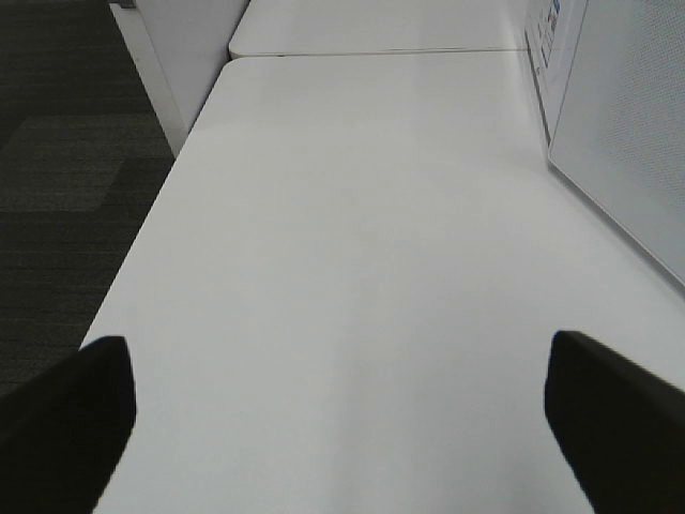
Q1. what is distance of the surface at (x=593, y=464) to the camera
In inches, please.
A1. Estimated at 4.1 in.

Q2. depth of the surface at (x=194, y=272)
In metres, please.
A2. Approximately 0.430 m.

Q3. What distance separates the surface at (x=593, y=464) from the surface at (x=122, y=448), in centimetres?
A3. About 9.7 cm, straight-line.

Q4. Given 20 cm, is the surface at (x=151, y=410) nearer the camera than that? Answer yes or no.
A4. no

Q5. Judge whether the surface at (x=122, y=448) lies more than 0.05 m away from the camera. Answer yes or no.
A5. yes

